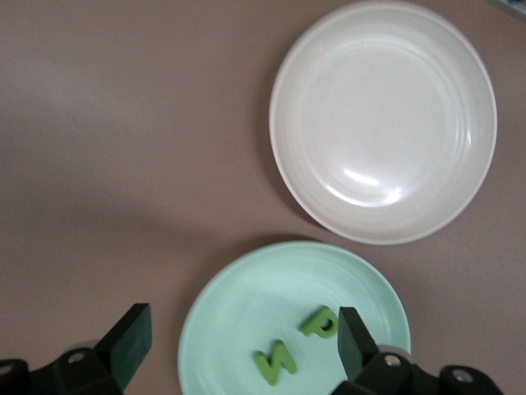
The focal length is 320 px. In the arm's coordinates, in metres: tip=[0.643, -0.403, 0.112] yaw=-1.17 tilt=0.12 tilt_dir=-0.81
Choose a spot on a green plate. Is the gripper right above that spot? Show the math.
Green plate: pixel (256, 304)
Going straight down, the gripper lands at: (239, 270)
Error right in the picture ≈ 0.015 m
Error up in the picture ≈ -0.034 m
Picture right, in the arm's axes = (cos(yaw), sin(yaw)) = (cos(-1.17), sin(-1.17)) = (0.390, -0.921)
Picture up, in the arm's axes = (-sin(yaw), cos(yaw)) = (0.921, 0.390)
Move = error right × picture right + error up × picture up = 0.015 × (0.390, -0.921) + (-0.034) × (0.921, 0.390) = (-0.025, -0.027) m
Goal = tip + move = (0.643, -0.403) + (-0.025, -0.027) = (0.618, -0.430) m
Length of the move = √((-0.025)² + (-0.027)²) = 0.037 m
Lined up (within 0.02 m)? 0.037 ≥ 0.02, so no
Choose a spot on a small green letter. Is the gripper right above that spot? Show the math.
Small green letter: pixel (280, 355)
Going straight down, the gripper lands at: (239, 270)
Error right in the picture ≈ 0.034 m
Error up in the picture ≈ -0.078 m
Picture right, in the arm's axes = (cos(yaw), sin(yaw)) = (cos(-1.17), sin(-1.17)) = (0.390, -0.921)
Picture up, in the arm's axes = (-sin(yaw), cos(yaw)) = (0.921, 0.390)
Move = error right × picture right + error up × picture up = 0.034 × (0.390, -0.921) + (-0.078) × (0.921, 0.390) = (-0.059, -0.062) m
Goal = tip + move = (0.643, -0.403) + (-0.059, -0.062) = (0.584, -0.465) m
Length of the move = √((-0.059)² + (-0.062)²) = 0.086 m
Lined up (within 0.02 m)? 0.086 ≥ 0.02, so no
